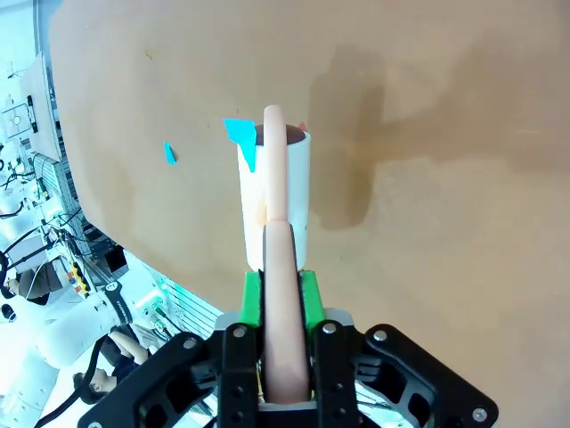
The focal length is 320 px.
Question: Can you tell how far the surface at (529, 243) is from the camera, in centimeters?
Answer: 18.0 cm

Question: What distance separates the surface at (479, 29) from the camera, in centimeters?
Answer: 14.9 cm

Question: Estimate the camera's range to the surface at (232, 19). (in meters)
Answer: 0.261 m

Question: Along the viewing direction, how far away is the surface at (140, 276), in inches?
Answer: 31.8 in

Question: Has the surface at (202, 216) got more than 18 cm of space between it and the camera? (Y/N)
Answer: Y

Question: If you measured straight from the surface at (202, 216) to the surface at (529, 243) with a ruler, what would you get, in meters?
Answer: 0.362 m

